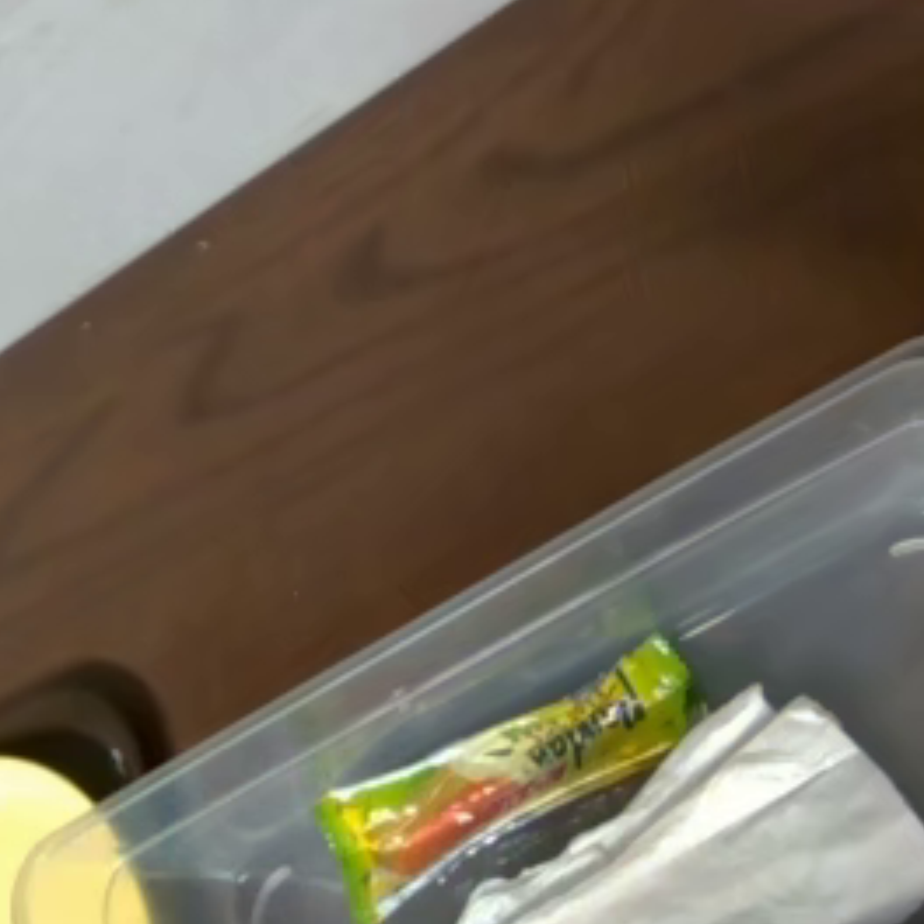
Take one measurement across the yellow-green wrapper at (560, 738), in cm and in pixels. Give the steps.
True size ≈ 12.6 cm
Endpoints: (342, 865), (684, 667)
Size in the image = √((684 − 342)² + (865 − 667)²) = 395 px
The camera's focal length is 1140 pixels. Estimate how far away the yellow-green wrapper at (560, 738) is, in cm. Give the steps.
Depth = focal length × true size ÷ size in the image = 1140 × 12.6 ÷ 395 = 36.4 cm
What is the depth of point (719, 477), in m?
0.314
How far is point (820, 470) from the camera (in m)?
0.333
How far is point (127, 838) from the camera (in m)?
0.359
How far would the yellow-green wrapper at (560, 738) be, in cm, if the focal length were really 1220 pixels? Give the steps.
Depth = focal length × true size ÷ size in the image = 1220 × 12.6 ÷ 395 = 38.9 cm
